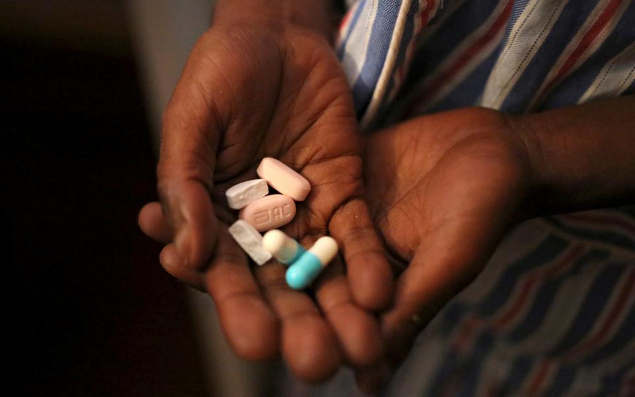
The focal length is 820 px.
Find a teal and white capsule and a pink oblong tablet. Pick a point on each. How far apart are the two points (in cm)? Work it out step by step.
Teal and white capsule: at (311, 263), depth ~ 23.6 cm
Pink oblong tablet: at (269, 212), depth ~ 25.7 cm
Gap in the image plane ~ 2.0 cm
Depth gap = 25.7 - 23.6 = 2.1 cm
Total distance = sqrt(gap in the image plane**2 + depth gap**2) = sqrt(2.0**2 + 2.1**2) = 2.9 cm
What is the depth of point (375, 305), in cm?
22.7
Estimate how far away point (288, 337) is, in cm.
22.1
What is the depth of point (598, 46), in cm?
26.7
